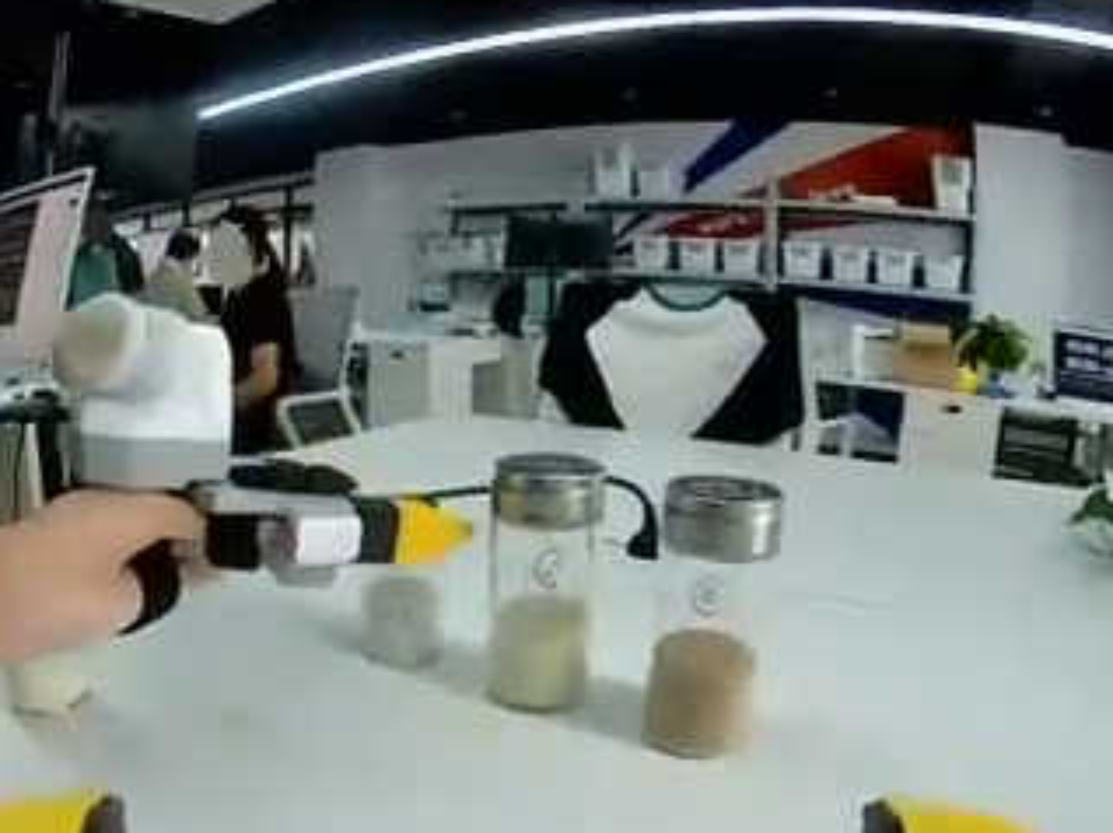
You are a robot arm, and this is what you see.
How wide does the hand have to open to take the tall jar at <544, 495>? Answer in centimetres. Number only.
Answer: 5
The tall jar at <544, 495> — how long is it? Answer in centimetres. Number only.
Answer: 13
What's the range from the camera to the silver metal lid at <722, 516>? Answer in centimetres. Number only.
Answer: 29
